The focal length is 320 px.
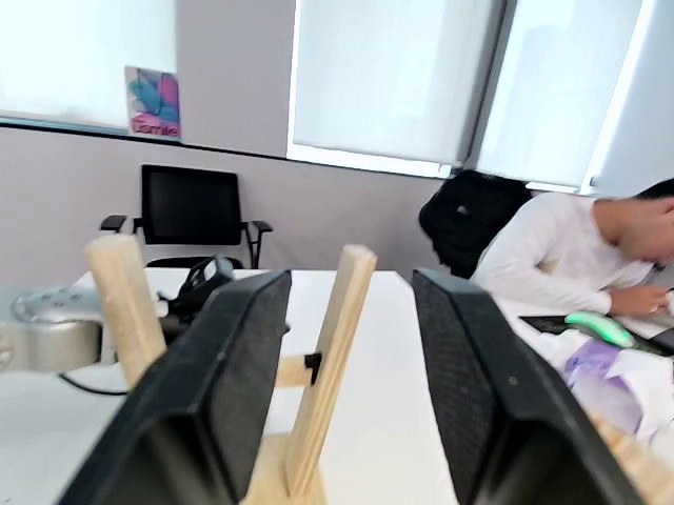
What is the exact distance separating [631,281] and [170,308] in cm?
117.3

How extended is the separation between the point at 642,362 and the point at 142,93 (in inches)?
70.96

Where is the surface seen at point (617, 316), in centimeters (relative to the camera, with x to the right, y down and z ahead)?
(68.6, 12.0, 79.4)

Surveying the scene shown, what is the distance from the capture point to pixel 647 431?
41.1 cm

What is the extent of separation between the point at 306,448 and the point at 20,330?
227mm

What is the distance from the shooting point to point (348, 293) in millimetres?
238

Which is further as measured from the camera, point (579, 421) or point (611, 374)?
point (611, 374)

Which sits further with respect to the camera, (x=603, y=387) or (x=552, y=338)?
(x=552, y=338)

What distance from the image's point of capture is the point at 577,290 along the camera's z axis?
78.8 cm

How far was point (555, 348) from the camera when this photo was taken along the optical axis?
22.15 inches

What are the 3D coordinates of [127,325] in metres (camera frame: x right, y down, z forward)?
(-0.142, 0.038, 0.213)

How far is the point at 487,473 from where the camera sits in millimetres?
60

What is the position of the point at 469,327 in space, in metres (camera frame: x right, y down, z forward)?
(0.026, 0.012, 0.065)

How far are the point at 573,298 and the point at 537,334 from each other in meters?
0.208

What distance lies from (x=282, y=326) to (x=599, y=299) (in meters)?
0.943

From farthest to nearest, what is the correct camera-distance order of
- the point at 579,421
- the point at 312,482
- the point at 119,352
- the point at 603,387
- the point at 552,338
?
the point at 552,338, the point at 603,387, the point at 312,482, the point at 119,352, the point at 579,421

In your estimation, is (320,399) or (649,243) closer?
(320,399)

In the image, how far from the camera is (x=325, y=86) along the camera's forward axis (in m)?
1.629

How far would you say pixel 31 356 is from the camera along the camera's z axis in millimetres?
221

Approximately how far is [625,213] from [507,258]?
0.326 meters

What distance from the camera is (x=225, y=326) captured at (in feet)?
0.211

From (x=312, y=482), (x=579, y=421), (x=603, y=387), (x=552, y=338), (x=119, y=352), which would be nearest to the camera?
(x=579, y=421)

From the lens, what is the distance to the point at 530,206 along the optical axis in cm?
88.6
